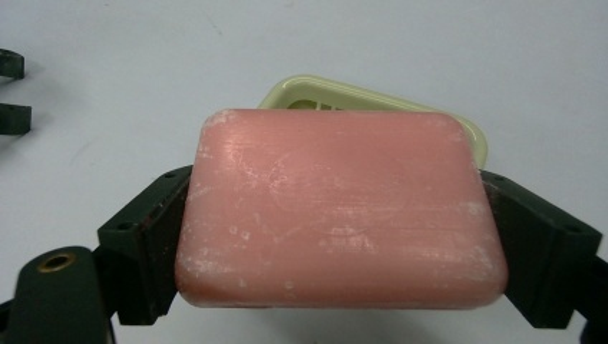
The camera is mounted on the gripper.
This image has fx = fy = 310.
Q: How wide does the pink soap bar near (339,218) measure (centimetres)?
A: roughly 4.9 centimetres
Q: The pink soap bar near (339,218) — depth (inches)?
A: roughly 2.7 inches
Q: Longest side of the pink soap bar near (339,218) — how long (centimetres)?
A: roughly 7.1 centimetres
